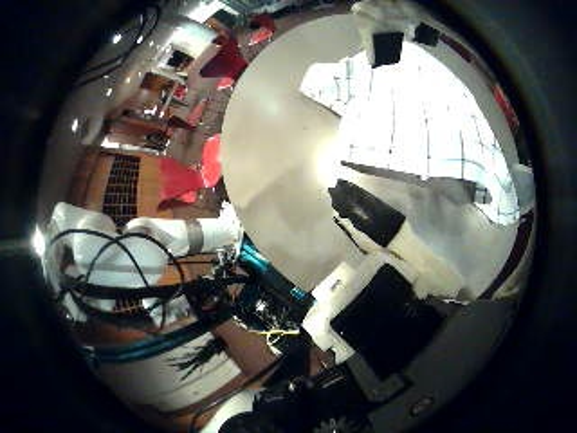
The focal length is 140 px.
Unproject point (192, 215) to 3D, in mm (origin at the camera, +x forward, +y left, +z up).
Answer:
(2087, 1642, -45)

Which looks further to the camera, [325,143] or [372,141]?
[325,143]

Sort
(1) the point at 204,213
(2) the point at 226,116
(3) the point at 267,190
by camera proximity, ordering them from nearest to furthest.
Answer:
(3) the point at 267,190
(2) the point at 226,116
(1) the point at 204,213

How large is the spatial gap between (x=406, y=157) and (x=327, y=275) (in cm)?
22.3

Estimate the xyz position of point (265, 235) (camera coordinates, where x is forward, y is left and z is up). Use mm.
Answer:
(289, 45, -48)

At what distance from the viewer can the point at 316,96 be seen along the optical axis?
208 mm

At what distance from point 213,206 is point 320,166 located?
1.79 metres

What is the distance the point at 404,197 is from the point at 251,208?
0.30 meters

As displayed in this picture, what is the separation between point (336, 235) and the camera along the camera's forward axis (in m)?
0.22

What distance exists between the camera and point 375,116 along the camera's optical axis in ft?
0.50

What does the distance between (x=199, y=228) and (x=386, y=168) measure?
1.392 feet

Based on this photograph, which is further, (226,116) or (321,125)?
(226,116)

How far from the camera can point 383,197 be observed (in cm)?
18.0

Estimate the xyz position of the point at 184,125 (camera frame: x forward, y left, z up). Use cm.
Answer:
(118.9, 120.1, 103.4)

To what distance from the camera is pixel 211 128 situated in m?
1.75

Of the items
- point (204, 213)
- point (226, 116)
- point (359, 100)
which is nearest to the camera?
point (359, 100)

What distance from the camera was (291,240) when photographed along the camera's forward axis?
25.9 centimetres

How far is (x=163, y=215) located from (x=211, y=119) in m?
2.28

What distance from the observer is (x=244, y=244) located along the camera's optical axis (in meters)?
0.43

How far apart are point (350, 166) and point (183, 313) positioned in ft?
1.97

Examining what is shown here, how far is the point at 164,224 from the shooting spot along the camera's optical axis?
0.855 ft

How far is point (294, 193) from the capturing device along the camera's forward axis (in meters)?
0.25
